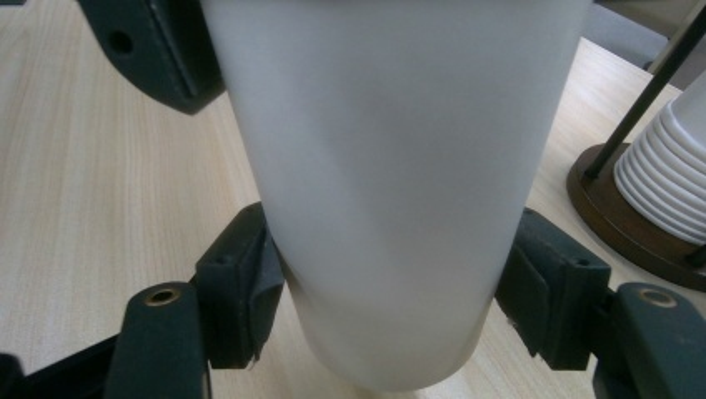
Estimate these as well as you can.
Depth of the paper cup at column 392, row 192 from the viewer, in metres?
0.054 m
Depth of the point at column 175, row 142 from the viewer, in metres?
0.215 m
Depth of the point at column 197, row 291 from the viewer, in metres?
0.065 m
Depth of the point at column 616, row 356 from the viewer, in metres?
0.061 m
Depth of the point at column 74, row 85 from the viewer, in metres?
0.243 m
